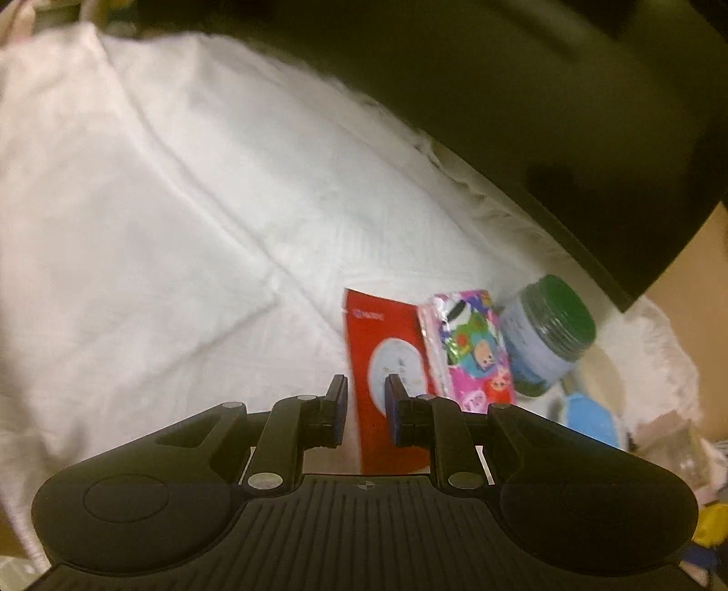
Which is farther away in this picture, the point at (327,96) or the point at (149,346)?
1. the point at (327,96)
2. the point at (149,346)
1
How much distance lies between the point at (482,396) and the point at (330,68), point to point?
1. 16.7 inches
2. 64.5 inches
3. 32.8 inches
1
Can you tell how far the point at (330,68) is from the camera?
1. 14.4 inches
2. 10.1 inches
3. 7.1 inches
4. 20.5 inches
1
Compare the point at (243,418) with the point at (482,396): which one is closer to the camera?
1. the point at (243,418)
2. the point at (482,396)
1
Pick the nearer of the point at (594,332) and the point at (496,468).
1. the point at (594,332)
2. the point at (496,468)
2
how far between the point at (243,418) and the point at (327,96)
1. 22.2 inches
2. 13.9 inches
2
